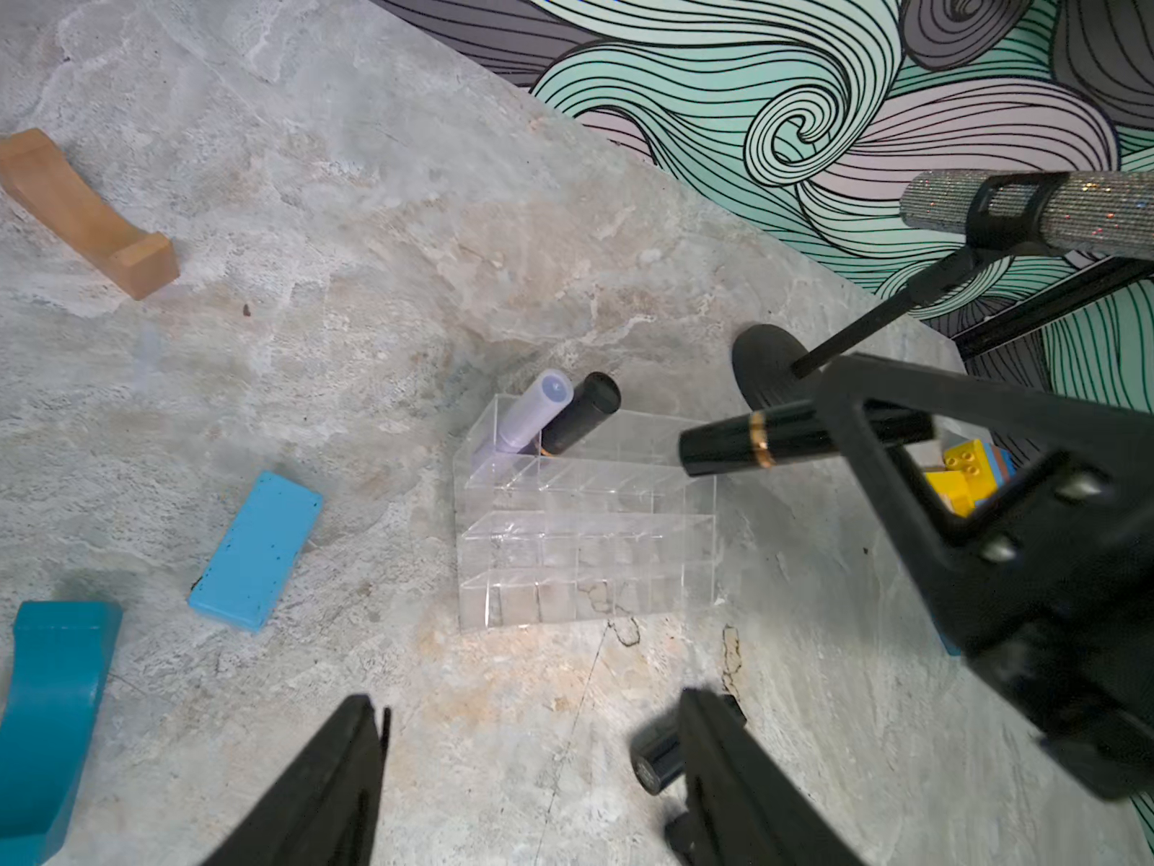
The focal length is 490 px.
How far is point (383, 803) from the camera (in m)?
0.212
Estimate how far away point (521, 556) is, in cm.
28.1
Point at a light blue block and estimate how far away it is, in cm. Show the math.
Location: (239, 587)
Opposite edges: (225, 534), (290, 570)
Size in the image = √((290 - 225)² + (570 - 534)²) = 74 px
True size ≈ 2.9 cm
Depth = focal length × true size / size in the image = 490 × 2.9 / 74 = 19.2 cm
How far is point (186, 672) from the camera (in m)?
0.199
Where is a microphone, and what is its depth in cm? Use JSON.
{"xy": [1099, 218], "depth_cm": 26.5}
